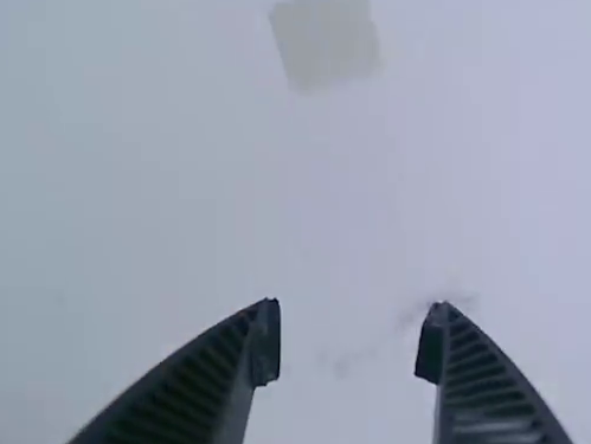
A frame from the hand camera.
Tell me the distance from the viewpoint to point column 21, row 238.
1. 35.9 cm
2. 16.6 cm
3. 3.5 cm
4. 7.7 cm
1. 35.9 cm
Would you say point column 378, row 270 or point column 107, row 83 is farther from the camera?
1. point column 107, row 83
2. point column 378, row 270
2. point column 378, row 270
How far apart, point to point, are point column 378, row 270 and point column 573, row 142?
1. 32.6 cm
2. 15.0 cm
2. 15.0 cm
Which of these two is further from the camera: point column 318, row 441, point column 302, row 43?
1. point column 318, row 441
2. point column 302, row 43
1. point column 318, row 441
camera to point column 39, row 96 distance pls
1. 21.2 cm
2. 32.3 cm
2. 32.3 cm
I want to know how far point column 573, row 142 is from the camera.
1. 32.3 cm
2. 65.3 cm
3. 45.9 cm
1. 32.3 cm
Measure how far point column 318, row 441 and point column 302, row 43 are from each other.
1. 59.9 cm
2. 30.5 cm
2. 30.5 cm
